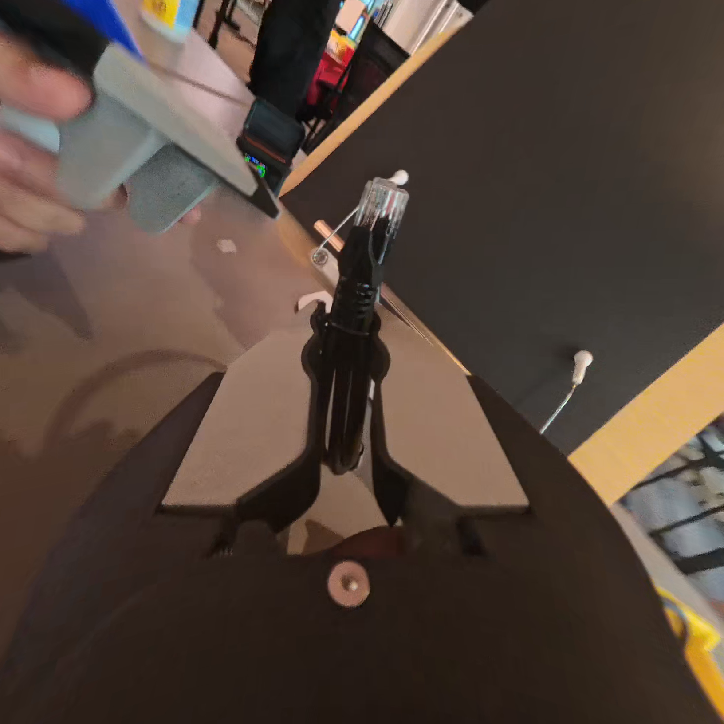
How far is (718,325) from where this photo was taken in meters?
0.256

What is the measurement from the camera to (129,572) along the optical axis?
0.055 metres

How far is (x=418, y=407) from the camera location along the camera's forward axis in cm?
8.6

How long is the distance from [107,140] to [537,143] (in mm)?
278

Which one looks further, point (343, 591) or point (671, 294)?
point (671, 294)

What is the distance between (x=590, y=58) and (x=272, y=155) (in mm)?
340

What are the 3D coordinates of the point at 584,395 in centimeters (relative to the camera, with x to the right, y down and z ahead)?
(15.5, 2.2, 26.2)

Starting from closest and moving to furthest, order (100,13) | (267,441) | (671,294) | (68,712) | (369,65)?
(68,712) → (267,441) → (671,294) → (100,13) → (369,65)

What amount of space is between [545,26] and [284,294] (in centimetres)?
30.8

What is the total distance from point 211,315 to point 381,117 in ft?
0.685

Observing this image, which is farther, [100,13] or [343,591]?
[100,13]

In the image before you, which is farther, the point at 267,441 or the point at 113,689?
the point at 267,441

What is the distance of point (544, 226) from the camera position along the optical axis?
0.263 meters

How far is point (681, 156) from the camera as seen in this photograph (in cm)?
26.1

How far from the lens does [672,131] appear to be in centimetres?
26.2

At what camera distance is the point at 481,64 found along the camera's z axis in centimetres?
26.6

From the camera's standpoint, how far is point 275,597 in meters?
0.050

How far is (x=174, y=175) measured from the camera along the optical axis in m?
0.169

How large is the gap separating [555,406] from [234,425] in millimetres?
248

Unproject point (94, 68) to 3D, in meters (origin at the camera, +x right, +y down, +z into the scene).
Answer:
(-0.094, -0.103, 0.113)

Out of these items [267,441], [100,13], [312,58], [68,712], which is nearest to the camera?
[68,712]

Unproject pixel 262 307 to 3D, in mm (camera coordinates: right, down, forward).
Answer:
(-95, -53, 328)

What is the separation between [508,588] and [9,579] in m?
0.189
